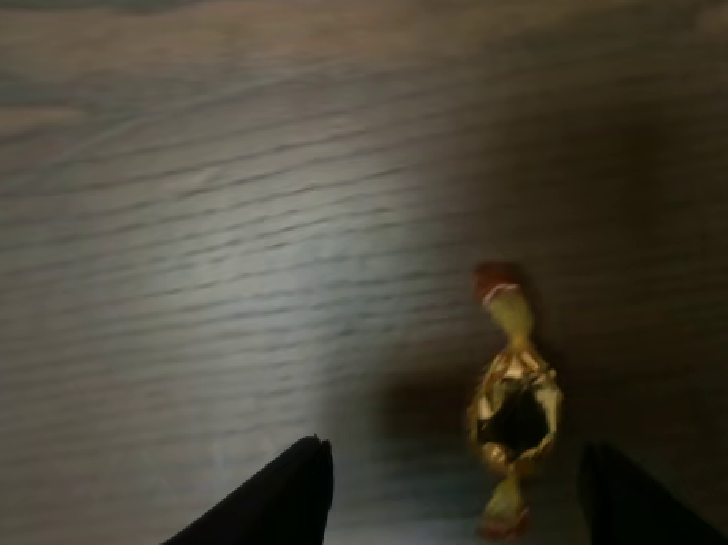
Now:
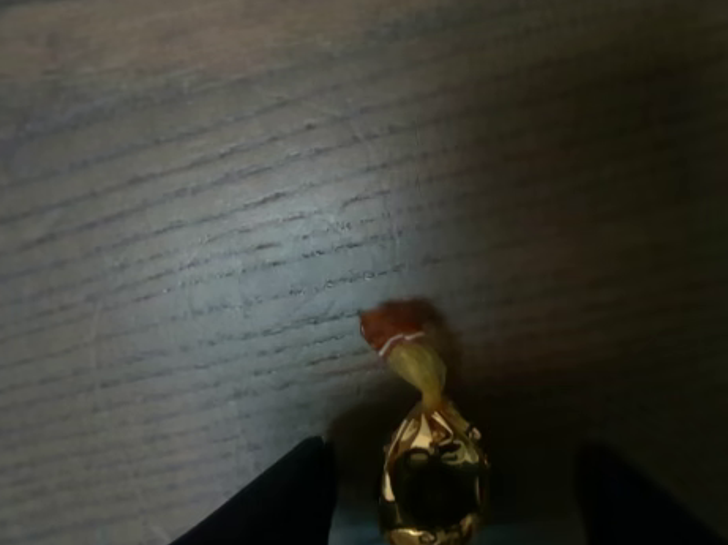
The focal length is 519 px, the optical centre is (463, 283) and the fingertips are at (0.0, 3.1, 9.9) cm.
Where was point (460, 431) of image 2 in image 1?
[543, 367]
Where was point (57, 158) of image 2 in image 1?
[218, 125]
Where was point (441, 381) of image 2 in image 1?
[529, 329]
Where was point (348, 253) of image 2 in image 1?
[452, 221]
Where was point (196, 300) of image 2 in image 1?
[321, 251]
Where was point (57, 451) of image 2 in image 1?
[187, 370]
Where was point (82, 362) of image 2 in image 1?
[220, 295]
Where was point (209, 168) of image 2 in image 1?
[344, 142]
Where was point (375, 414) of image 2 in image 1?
[458, 368]
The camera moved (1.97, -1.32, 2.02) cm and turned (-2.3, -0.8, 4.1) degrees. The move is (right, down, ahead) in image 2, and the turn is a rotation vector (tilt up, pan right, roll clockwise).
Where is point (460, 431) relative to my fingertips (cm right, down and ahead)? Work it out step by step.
Match in image 1: (543, 367)
Lens distortion: small
Corrected for the turn = (543, 367) rotated by (2.3, 0.8, -4.1) degrees = (555, 340)
Disparity in x = 555 − 460 = 95 px
Pixels from centre = 555 − 463 = 92 px
Depth = (focal length × move right − pixels from centre × move ahead) ÷ disparity = (519 × 1.97 − 92 × 2.02) ÷ 95 = (1022.43 − 185.84) ÷ 95 = 836.59 ÷ 95 = 8.8 cm
Right of the camera = (x − centre x) × depth ÷ focal length = (460 − 463) × 8.8 ÷ 519 = -0.1 cm
Down from the camera = (y − centre y) × depth ÷ focal length = (431 − 283) × 8.8 ÷ 519 = 2.5 cm
From the fingertips = (right, down, depth) − fingertips = (-0.1, 2.5, 8.8) − (0.0, 3.1, 9.9) = (-0.1, -0.6, -1.1) cm
Would closing now pinch that exact spot? maybe
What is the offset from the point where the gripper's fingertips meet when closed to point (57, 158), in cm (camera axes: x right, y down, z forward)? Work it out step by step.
Match in image 1: (218, 125)
Lens distortion: small
Corrected for the turn = (218, 125) rotated by (2.3, 0.8, -4.1) degrees = (212, 121)
Disparity in x = 212 − 57 = 155 px
Pixels from centre = 212 − 463 = -251 px
Depth = (focal length × move right − pixels from centre × move ahead) ÷ disparity = (519 × 1.97 − (-251) × 2.02) ÷ 155 = (1022.43 − (-507.02)) ÷ 155 = 1529.45 ÷ 155 = 9.9 cm
Right of the camera = (x − centre x) × depth ÷ focal length = (57 − 463) × 9.9 ÷ 519 = -7.7 cm
Down from the camera = (y − centre y) × depth ÷ focal length = (158 − 283) × 9.9 ÷ 519 = -2.4 cm
From the fingertips = (right, down, depth) − fingertips = (-7.7, -2.4, 9.9) − (0.0, 3.1, 9.9) = (-7.7, -5.5, 0.0) cm
Would closing now pinch that exact spot? no
